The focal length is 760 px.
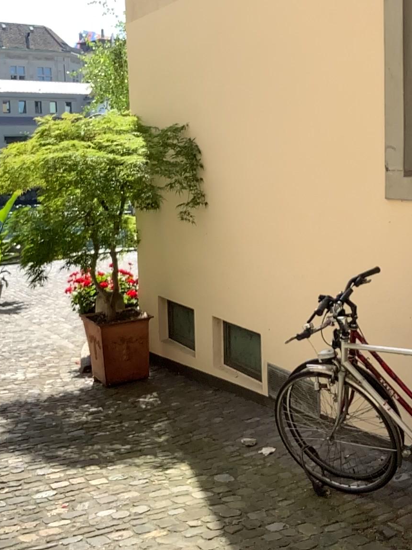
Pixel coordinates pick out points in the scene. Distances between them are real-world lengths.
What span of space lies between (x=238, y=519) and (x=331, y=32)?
2716mm

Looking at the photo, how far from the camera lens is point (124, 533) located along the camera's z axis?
3.55 m

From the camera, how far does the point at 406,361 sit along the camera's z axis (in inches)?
161

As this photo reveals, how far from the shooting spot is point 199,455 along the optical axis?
15.0 feet

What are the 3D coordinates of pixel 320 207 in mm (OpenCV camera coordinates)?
(702, -409, 4609)

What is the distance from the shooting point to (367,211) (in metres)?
4.26

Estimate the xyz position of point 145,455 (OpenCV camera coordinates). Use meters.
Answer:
(-0.35, 1.06, 4.61)

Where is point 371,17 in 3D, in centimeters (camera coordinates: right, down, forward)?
(92, -143, 413)

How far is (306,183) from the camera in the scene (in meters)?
4.70

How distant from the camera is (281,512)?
3657mm

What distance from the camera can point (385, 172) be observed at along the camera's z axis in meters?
4.01

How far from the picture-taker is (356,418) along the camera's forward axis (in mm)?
4517

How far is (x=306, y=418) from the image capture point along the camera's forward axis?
465cm
